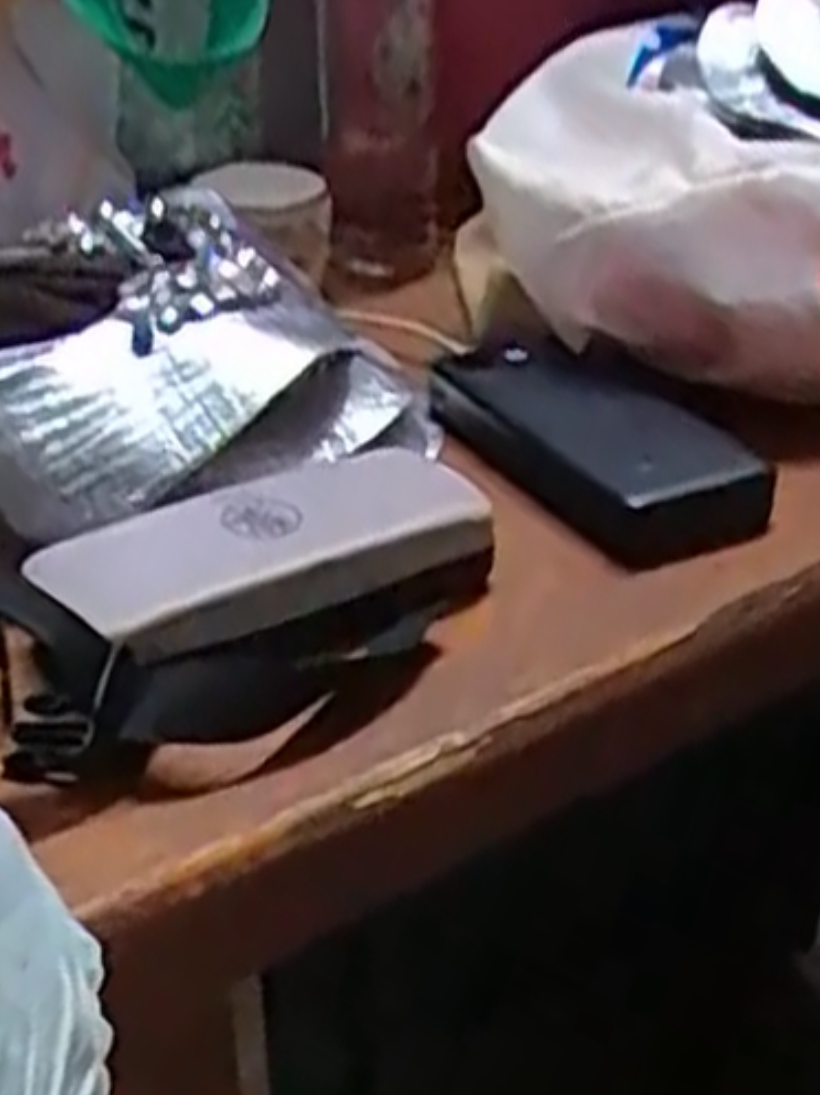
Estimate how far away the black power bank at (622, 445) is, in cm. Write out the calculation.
Endpoints: (444, 356), (748, 540)
Actual span ~ 14.5 cm
Span in the image = sqrt((748 - 444)**2 + (540 - 356)**2) = 355 px
Focal length ~ 1580 px
Distance from the camera = focal length * actual span / span in the image = 1580 * 14.5 / 355 = 64.5 cm
